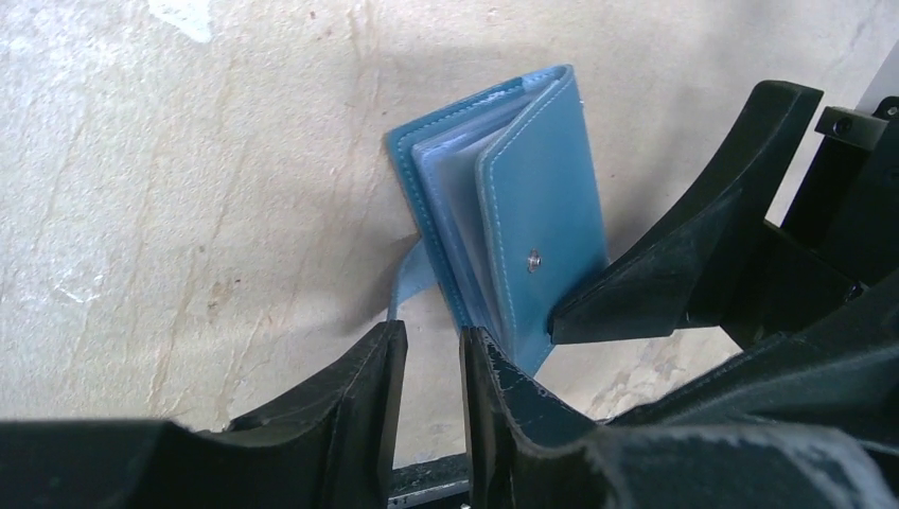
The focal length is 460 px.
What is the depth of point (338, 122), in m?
0.151
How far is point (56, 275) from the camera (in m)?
0.131
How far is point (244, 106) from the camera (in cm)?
13.8
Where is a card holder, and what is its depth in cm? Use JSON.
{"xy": [491, 156], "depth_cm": 13.0}
